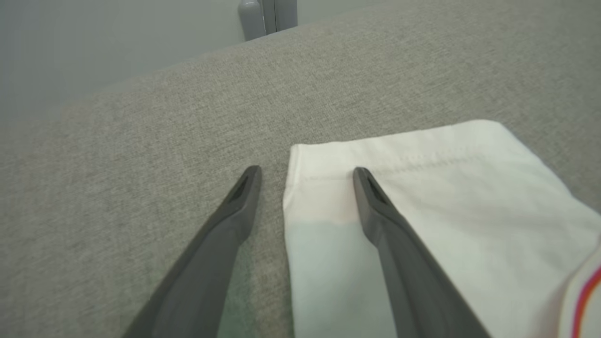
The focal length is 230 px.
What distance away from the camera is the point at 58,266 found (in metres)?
0.090

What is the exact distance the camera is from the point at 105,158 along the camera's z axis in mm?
116

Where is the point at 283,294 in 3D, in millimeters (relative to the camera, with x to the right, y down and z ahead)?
(-6, 50, 85)

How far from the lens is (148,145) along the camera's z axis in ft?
0.390

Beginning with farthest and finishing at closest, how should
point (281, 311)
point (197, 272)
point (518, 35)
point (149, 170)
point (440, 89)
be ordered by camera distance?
1. point (518, 35)
2. point (440, 89)
3. point (149, 170)
4. point (281, 311)
5. point (197, 272)

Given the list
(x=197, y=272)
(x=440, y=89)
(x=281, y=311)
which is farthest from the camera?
(x=440, y=89)

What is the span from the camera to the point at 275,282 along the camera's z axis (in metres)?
0.087

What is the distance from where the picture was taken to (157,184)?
0.107 m

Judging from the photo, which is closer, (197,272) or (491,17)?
(197,272)

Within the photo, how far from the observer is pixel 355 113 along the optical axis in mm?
126

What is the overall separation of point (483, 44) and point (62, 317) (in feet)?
0.908

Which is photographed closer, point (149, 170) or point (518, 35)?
point (149, 170)

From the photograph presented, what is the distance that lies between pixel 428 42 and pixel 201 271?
0.634 ft

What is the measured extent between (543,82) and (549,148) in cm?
5.4

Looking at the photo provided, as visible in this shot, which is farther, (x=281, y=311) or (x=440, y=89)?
(x=440, y=89)

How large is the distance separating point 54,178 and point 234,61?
0.397 feet

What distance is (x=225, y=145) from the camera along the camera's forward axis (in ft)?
0.385

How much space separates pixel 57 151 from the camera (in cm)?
12.1

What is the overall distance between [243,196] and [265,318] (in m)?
0.045

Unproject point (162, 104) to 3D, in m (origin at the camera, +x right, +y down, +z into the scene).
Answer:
(-0.084, -0.035, 0.136)

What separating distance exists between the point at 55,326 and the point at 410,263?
13.2cm

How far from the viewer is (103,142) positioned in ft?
0.401

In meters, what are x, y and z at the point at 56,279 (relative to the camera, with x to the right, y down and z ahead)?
(-0.101, 0.048, 0.087)
